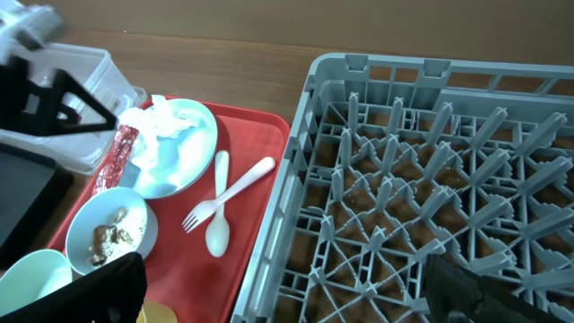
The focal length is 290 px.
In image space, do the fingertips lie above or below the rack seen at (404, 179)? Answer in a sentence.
The fingertips appear below the rack seen at (404, 179) in the picture.

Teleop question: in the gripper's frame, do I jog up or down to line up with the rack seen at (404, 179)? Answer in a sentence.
In the end effector's frame, pointing straight at the rack seen at (404, 179) requires the gripper to move down.

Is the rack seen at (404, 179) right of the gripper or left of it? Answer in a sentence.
The rack seen at (404, 179) lies to the gripper's right.

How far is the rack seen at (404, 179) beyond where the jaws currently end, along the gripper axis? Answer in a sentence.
For the fingertips to be even with the rack seen at (404, 179), the arm must advance 26.3 cm.

